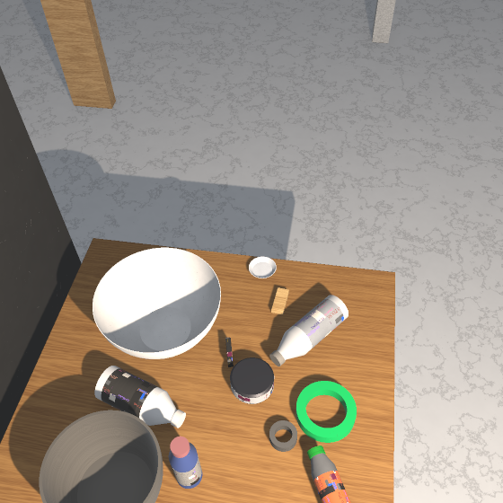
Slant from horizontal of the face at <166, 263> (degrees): 66
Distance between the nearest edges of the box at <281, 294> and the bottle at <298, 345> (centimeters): 5
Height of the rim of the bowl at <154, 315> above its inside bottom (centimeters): 12
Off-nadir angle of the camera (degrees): 40
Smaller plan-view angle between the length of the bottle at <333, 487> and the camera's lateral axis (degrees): 72
